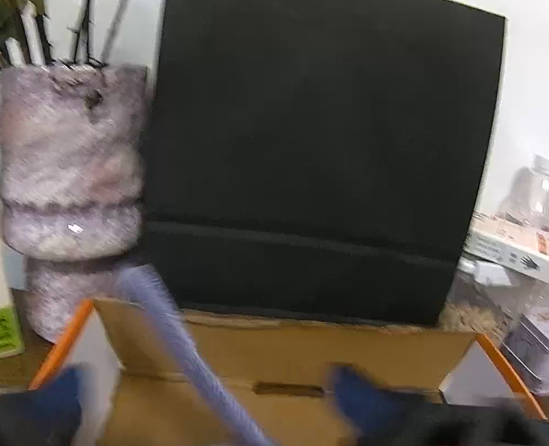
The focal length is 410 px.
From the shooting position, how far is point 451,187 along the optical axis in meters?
0.291

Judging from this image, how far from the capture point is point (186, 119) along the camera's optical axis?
0.273 metres

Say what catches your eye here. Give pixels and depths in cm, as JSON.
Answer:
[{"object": "open cardboard box", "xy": [282, 345], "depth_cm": 30.5}, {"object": "vase", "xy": [72, 185], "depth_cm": 26.3}]

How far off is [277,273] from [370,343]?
0.305 feet

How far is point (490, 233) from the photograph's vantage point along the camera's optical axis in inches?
13.03

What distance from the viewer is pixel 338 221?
0.302 m

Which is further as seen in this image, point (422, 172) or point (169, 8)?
point (422, 172)

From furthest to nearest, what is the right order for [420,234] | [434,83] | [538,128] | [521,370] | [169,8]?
[538,128] > [521,370] > [420,234] > [434,83] > [169,8]

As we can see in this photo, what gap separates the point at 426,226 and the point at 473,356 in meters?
0.124

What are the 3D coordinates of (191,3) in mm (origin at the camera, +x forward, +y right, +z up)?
(249, -50, 150)

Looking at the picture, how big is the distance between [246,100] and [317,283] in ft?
0.477

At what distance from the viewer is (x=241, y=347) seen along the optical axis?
0.304 meters

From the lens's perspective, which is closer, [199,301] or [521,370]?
[199,301]

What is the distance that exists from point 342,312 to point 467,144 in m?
0.164

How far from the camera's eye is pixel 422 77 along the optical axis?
0.877ft

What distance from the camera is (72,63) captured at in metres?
0.242

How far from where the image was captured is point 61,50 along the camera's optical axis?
0.343 m

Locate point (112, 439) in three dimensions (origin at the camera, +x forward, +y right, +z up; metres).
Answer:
(0.239, -0.107, -0.147)
